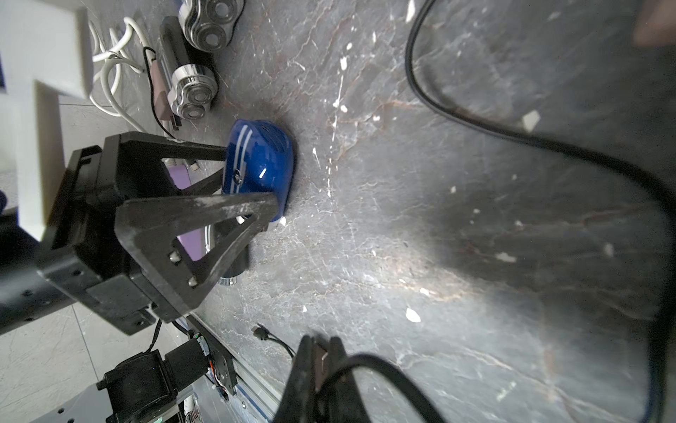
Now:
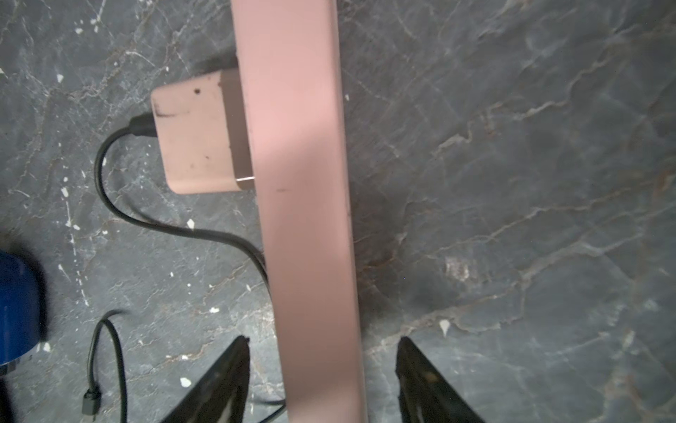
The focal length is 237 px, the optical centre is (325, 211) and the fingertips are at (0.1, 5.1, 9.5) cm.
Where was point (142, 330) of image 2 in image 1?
[381, 242]
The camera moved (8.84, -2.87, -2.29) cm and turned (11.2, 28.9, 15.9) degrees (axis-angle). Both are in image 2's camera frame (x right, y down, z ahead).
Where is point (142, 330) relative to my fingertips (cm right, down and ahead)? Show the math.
Same point in image 1: (381, 242)
Lens distortion: small
Corrected for the turn = (381, 242) rotated by (-11.2, -28.9, -15.9) degrees = (273, 291)
Shift in x = 273 − 142 = 131 px
Pixels from centre = 273 − 325 = -52 px
Depth = (focal length × move right − pixels from centre × move ahead) ÷ shift = (237 × 8.84 − (-52) × (-2.29)) ÷ 131 = (2095.08 − 119.08) ÷ 131 = 1976 ÷ 131 = 15.1 cm
Right of the camera ≈ -11.7 cm
Down from the camera ≈ 7.1 cm
Offset = (right, down, depth) − fingertips = (-11.7, 7.1, 15.1) − (0.1, 5.1, 9.5) = (-11.8, 2.0, 5.6) cm
If I closed now, would that point be between the fingertips? no
